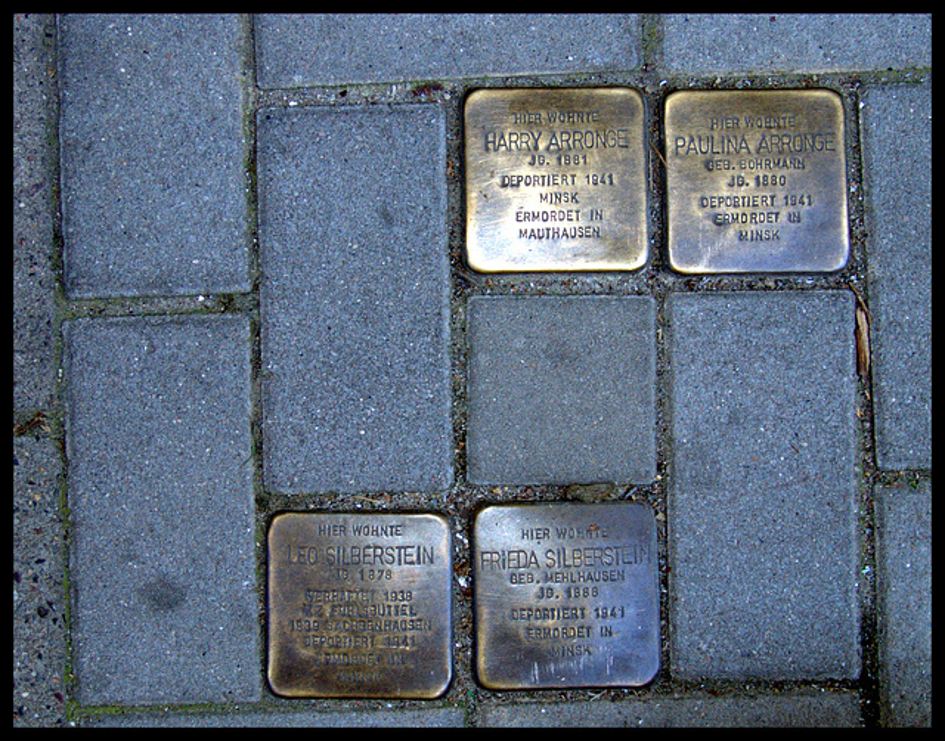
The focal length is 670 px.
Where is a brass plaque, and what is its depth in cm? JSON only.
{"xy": [566, 595], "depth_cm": 34.7}
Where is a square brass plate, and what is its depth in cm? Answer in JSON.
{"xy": [756, 180], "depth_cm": 35.0}
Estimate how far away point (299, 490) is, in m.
0.355
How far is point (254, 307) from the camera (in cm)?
35.8
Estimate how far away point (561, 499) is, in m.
0.353
